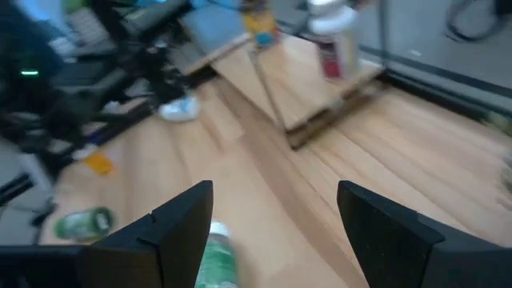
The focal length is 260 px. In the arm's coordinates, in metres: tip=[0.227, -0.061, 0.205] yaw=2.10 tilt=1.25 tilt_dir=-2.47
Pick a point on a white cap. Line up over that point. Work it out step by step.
White cap: pixel (218, 227)
Spot straight below the gripper: below the picture
Error right in the picture ≈ -0.129 m
Error up in the picture ≈ 0.108 m
Picture right, in the arm's axes = (cos(yaw), sin(yaw)) = (cos(2.10), sin(2.10)) = (-0.505, 0.863)
Picture up, in the arm's axes = (-sin(yaw), cos(yaw)) = (-0.863, -0.505)
Move = error right × picture right + error up × picture up = -0.129 × (-0.505, 0.863) + 0.108 × (-0.863, -0.505) = (-0.028, -0.166) m
Target = tip + move = (0.227, -0.061) + (-0.028, -0.166) = (0.199, -0.227) m
Distance to move = √((-0.028)² + (-0.166)²) = 0.168 m
Lined up already (within 0.02 m)? 0.168 ≥ 0.02, so no
